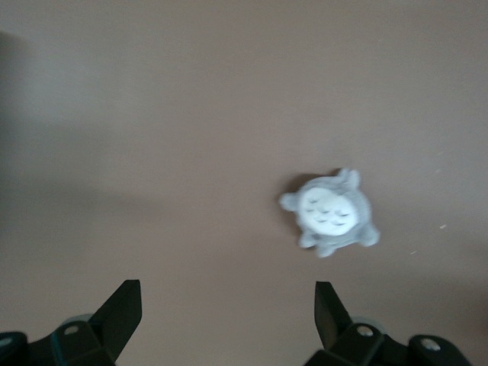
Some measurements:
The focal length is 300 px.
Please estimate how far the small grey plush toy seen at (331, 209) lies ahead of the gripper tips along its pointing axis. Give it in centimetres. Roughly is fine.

18 cm

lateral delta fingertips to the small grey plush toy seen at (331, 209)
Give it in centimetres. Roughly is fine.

11 cm right

